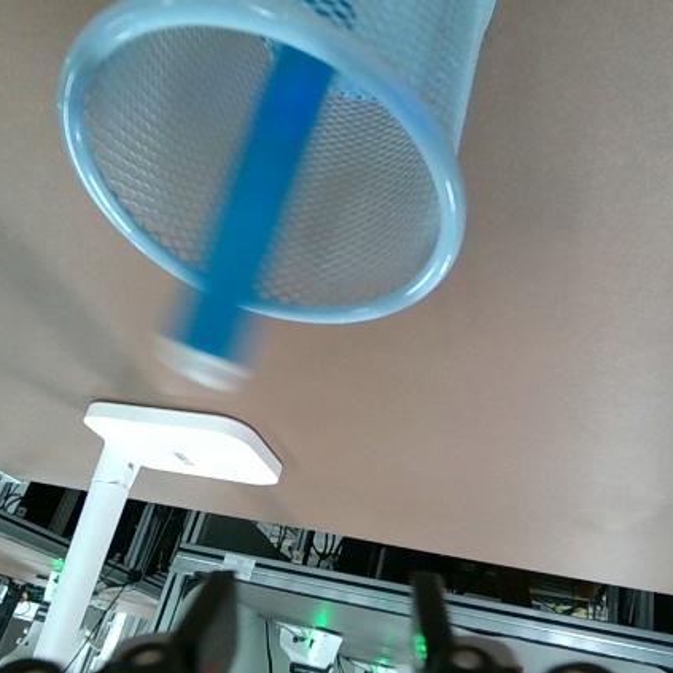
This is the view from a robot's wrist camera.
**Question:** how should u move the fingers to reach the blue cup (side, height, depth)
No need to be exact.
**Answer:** 0.01m to the left, then 0.11m up, then 0.02m back

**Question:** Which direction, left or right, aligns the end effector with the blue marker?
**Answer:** Left

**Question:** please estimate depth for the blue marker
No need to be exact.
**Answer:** 0.13m

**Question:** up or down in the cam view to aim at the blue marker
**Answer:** Up

